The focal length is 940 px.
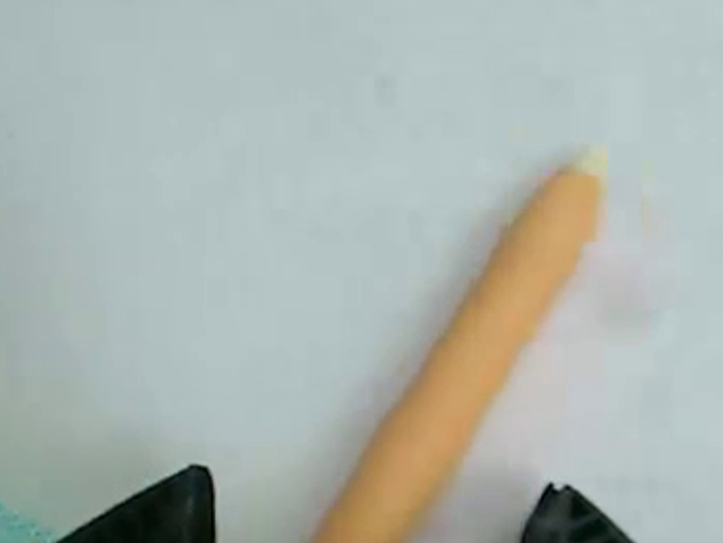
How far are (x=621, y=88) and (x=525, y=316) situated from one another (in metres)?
0.050

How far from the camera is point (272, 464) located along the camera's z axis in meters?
0.174

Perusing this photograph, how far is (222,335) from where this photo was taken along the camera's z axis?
7.26 inches

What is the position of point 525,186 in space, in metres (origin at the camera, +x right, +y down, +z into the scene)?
(0.030, -0.016, 0.181)

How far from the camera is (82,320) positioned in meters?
0.189

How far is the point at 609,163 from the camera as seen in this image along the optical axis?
17.9 cm

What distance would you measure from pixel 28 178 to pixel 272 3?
0.065m

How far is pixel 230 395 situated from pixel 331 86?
0.067 metres

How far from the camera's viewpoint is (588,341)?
0.167 m

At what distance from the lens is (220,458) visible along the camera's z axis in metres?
0.176

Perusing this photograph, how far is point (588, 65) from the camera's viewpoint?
18.6 cm

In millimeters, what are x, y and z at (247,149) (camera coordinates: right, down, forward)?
(-24, -25, 197)

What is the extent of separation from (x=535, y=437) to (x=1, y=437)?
0.340 ft

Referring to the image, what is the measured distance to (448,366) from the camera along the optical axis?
0.162m

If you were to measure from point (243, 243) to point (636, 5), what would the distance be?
0.087m

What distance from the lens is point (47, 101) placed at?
20.7 cm

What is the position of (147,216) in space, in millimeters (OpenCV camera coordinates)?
(-45, -12, 196)

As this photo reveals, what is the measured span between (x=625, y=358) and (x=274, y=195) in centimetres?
7.4
